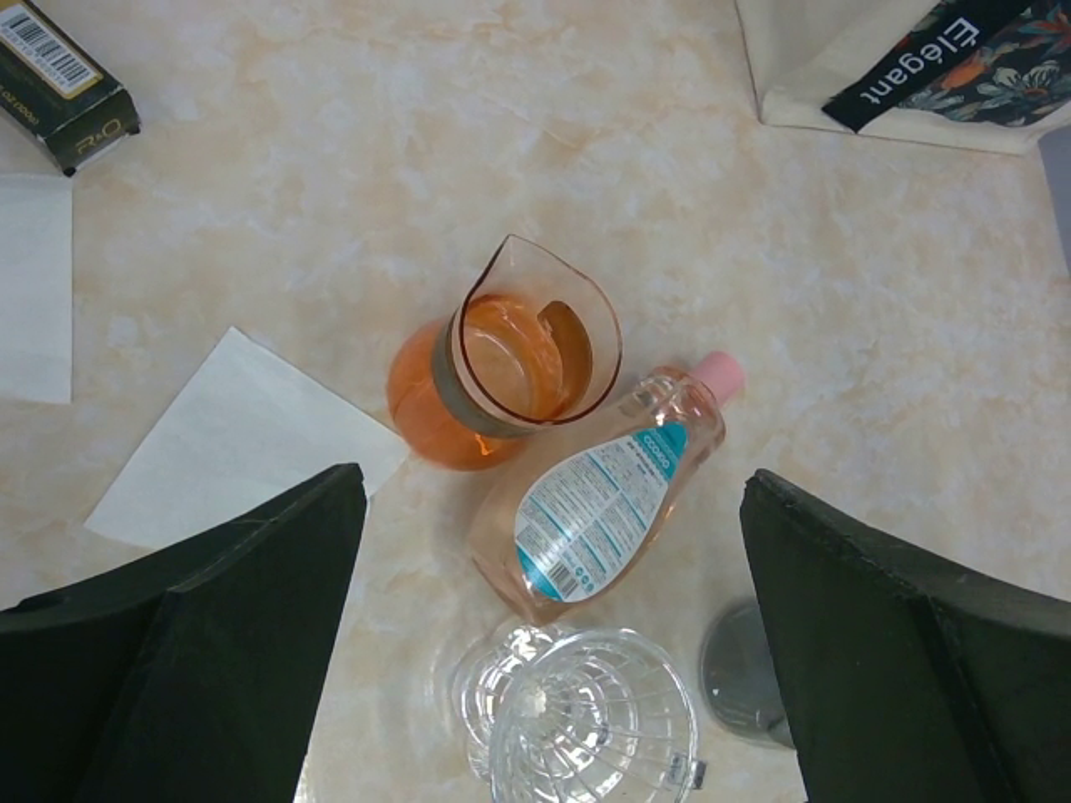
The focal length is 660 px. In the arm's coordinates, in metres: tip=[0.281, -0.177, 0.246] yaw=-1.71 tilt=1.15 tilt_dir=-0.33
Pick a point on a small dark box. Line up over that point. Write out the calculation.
Small dark box: pixel (57, 92)
Spot straight below the gripper: (386, 531)
Gap right in the picture ≈ -0.168 m
Gap up in the picture ≈ 0.191 m
Picture right, in the arm's axes = (cos(yaw), sin(yaw)) = (cos(-1.71), sin(-1.71)) = (-0.139, -0.990)
Picture up, in the arm's axes = (-sin(yaw), cos(yaw)) = (0.990, -0.139)
Move = gap right × picture right + gap up × picture up = -0.168 × (-0.139, -0.990) + 0.191 × (0.990, -0.139) = (0.212, 0.140) m
New position = tip + move = (0.281, -0.177) + (0.212, 0.140) = (0.493, -0.037) m
Distance to move = √(0.212² + 0.140²) = 0.254 m
Lined up already (within 0.02 m)? 0.254 ≥ 0.02, so no
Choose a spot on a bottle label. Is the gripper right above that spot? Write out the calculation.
Bottle label: pixel (586, 517)
Spot straight below the gripper: (386, 531)
Gap right in the picture ≈ 0.095 m
Gap up in the picture ≈ 0.006 m
Picture right, in the arm's axes = (cos(yaw), sin(yaw)) = (cos(-1.71), sin(-1.71)) = (-0.139, -0.990)
Picture up, in the arm's axes = (-sin(yaw), cos(yaw)) = (0.990, -0.139)
Move = gap right × picture right + gap up × picture up = 0.095 × (-0.139, -0.990) + 0.006 × (0.990, -0.139) = (-0.007, -0.095) m
New position = tip + move = (0.281, -0.177) + (-0.007, -0.095) = (0.274, -0.272) m
Distance to move = √((-0.007)² + (-0.095)²) = 0.095 m
Lined up (within 0.02 m)? 0.095 ≥ 0.02, so no
